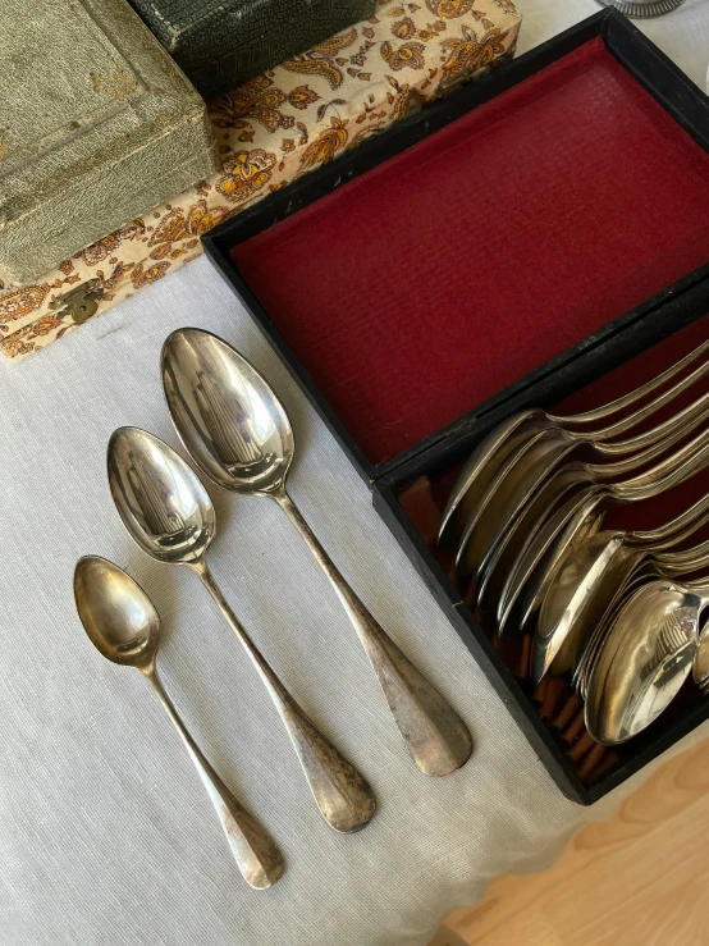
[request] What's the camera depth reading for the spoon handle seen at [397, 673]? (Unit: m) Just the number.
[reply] 0.506
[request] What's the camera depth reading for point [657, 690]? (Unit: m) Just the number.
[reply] 0.488
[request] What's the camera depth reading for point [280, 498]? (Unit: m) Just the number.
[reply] 0.535
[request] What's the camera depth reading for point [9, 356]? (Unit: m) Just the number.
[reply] 0.558
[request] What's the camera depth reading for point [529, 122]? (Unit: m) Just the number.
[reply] 0.600
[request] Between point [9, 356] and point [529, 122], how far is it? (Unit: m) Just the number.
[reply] 0.268
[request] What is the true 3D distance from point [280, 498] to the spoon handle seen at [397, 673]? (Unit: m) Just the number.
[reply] 0.091
